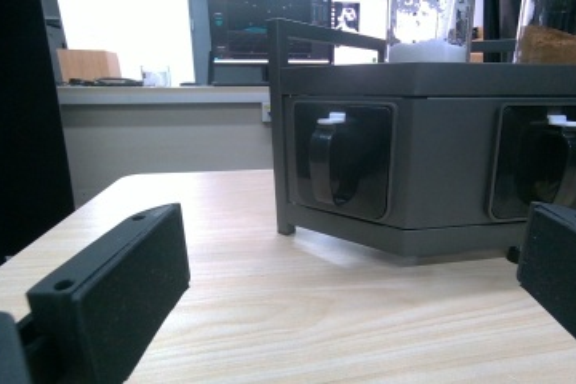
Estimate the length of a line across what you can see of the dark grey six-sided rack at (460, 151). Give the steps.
True span ~ 10.3 cm
Edge pixels: (444, 253), (467, 64)
Span in pixels = sqrt((467 - 444)**2 + (253 - 64)**2) = 190 px
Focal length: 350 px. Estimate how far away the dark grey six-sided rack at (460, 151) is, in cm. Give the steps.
Distance from the camera = focal length * true span / span in pixels = 350 * 10.3 / 190 = 19.0 cm
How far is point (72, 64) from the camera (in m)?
3.08
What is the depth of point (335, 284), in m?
0.19
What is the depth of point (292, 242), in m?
0.24
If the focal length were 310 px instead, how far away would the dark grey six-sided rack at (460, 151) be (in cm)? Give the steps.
Distance from the camera = focal length * true span / span in pixels = 310 * 10.3 / 190 = 16.8 cm
